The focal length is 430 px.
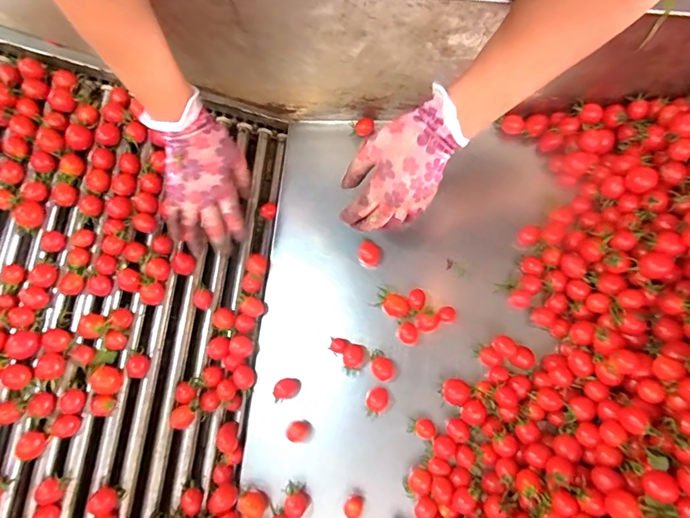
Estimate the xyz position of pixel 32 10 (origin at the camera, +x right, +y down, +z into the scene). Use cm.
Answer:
(-35.2, -27.9, 48.7)

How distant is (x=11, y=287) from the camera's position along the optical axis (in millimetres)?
525

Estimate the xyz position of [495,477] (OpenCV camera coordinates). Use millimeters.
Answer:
(172, 249, 493)

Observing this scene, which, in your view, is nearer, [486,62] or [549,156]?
[486,62]

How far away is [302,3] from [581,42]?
27.0 cm

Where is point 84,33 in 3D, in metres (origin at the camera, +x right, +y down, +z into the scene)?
(-0.226, -0.195, 0.375)

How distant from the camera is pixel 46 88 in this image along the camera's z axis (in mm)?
561

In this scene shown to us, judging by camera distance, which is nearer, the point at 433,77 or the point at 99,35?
the point at 99,35

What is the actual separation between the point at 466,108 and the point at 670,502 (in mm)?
410

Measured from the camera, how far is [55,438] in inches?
20.16

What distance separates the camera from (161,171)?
595 mm

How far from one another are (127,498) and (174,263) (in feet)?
0.96

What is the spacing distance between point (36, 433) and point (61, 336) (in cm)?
10.9

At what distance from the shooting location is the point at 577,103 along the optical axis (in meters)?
0.54

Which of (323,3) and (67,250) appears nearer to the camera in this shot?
(323,3)

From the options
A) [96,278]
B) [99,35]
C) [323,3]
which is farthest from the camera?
[96,278]

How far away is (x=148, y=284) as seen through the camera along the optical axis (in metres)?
0.55

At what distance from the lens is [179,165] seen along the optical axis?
0.52 m

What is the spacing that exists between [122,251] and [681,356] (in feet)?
2.15

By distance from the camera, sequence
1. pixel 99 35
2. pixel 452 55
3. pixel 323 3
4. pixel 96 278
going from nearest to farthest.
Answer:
pixel 99 35
pixel 323 3
pixel 452 55
pixel 96 278

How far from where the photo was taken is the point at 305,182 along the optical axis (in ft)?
2.07

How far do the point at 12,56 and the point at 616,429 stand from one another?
2.768 feet

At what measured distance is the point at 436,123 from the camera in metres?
0.43
